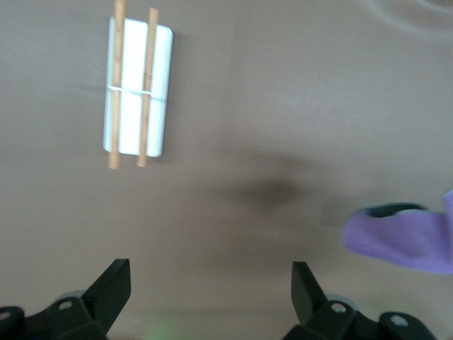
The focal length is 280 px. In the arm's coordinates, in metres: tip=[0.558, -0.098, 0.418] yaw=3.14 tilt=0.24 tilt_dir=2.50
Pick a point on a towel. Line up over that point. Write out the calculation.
Towel: pixel (408, 236)
Spot straight below the gripper: (184, 157)
Gap right in the picture: about 0.278 m
Gap up in the picture: about -0.072 m
Picture right, in the arm's axes = (cos(yaw), sin(yaw)) = (cos(3.14), sin(3.14)) = (-1.000, 0.002)
Picture up, in the arm's axes = (-sin(yaw), cos(yaw)) = (-0.002, -1.000)
Move = gap right * picture right + gap up * picture up = 0.278 * (-1.000, 0.002) + (-0.072) * (-0.002, -1.000) = (-0.278, 0.073) m
Target = tip + move = (0.558, -0.098) + (-0.278, 0.073) = (0.280, -0.025) m
Distance to move = sqrt((-0.278)^2 + 0.073^2) = 0.287 m
Already lined up (within 0.02 m)? 0.287 >= 0.02, so no
